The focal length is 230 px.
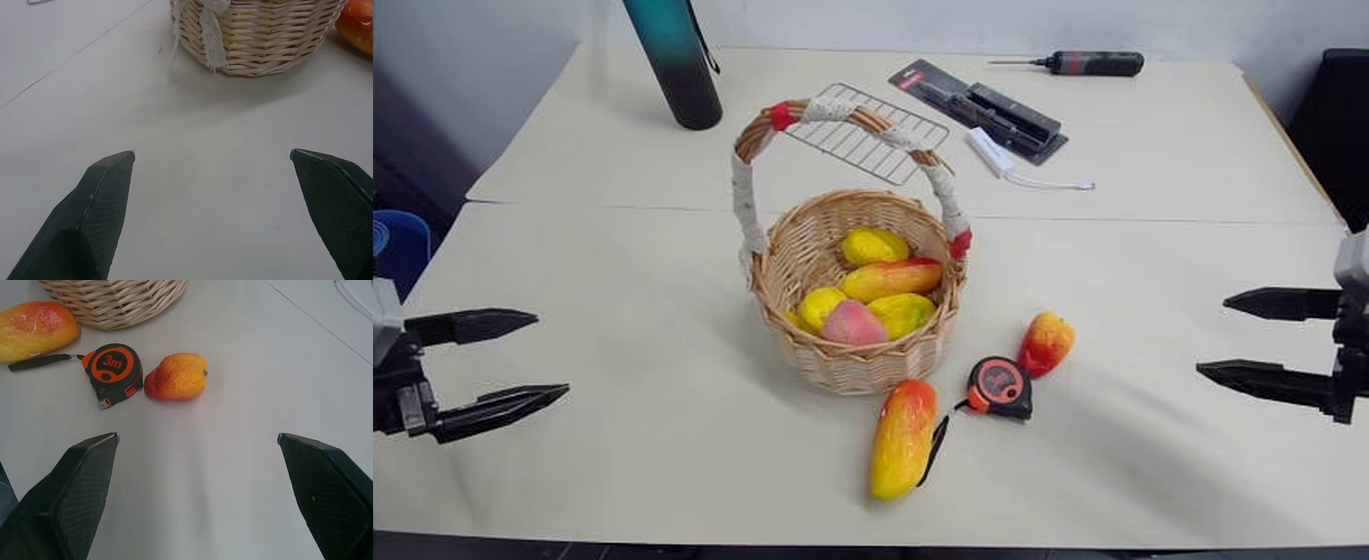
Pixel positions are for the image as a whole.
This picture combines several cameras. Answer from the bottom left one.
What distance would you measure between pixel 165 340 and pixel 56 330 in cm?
12.2

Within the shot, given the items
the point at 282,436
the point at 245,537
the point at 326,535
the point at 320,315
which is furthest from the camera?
the point at 320,315

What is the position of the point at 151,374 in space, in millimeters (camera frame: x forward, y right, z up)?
(241, -33, 46)

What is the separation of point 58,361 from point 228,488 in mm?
240

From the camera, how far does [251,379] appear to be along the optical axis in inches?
10.40

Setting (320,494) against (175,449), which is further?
(175,449)

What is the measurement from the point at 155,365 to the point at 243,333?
0.391ft

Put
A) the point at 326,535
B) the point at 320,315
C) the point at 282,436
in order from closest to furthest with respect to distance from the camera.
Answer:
1. the point at 326,535
2. the point at 282,436
3. the point at 320,315

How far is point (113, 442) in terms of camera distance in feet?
0.315

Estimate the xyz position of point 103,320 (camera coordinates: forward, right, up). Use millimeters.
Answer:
(270, -95, 116)

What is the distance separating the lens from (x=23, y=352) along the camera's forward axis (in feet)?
0.819

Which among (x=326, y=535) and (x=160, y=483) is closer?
(x=326, y=535)

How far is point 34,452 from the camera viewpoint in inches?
9.23

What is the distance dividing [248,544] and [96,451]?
17.5 cm

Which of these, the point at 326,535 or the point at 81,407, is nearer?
the point at 326,535

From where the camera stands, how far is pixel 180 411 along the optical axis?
0.249 m

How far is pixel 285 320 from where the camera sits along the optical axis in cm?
30.2

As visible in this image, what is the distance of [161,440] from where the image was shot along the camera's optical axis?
0.783 feet

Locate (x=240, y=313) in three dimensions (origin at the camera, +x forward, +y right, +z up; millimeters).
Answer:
(303, 77, 139)

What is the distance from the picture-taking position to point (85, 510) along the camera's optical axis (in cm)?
6.8

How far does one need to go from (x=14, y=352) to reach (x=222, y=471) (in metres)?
0.253

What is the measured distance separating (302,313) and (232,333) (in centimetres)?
10.7

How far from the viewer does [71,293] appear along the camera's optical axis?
24.8 cm
